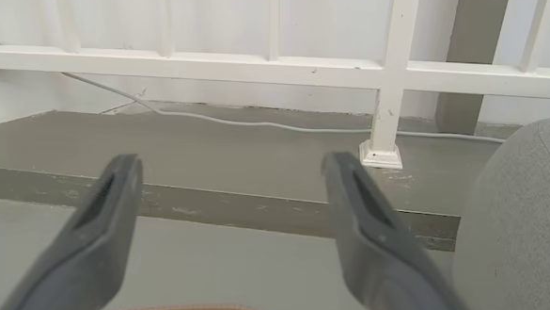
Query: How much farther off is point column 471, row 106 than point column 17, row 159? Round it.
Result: 14 centimeters
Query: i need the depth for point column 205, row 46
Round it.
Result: 108 centimeters
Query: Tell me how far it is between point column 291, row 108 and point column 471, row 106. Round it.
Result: 38 centimeters
